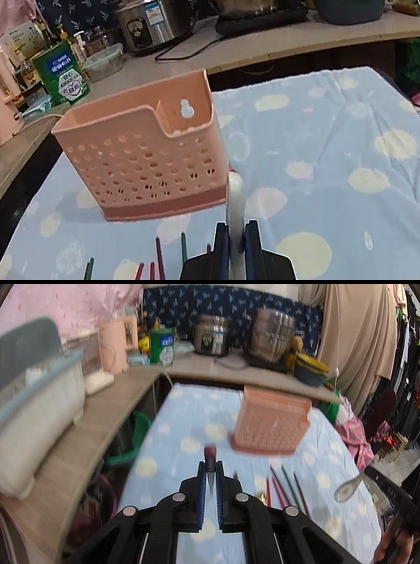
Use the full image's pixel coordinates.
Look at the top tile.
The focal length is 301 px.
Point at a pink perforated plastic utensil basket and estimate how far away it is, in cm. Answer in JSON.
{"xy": [144, 162], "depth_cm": 31.5}
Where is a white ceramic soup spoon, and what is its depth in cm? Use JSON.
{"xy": [236, 201], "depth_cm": 11.5}
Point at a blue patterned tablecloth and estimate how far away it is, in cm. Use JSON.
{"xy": [357, 220], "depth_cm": 28.5}
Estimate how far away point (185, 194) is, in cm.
34.7
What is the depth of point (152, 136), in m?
0.296
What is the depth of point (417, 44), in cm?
74.7
